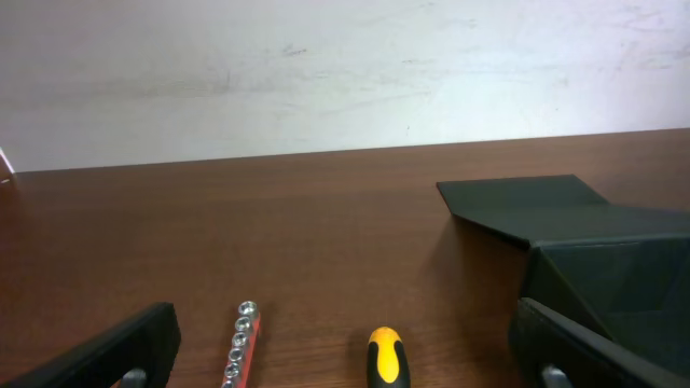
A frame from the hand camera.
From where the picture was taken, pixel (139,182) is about 538 mm away.
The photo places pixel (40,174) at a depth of 579 mm.
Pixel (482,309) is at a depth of 306 mm.
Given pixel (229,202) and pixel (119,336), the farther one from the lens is pixel (229,202).
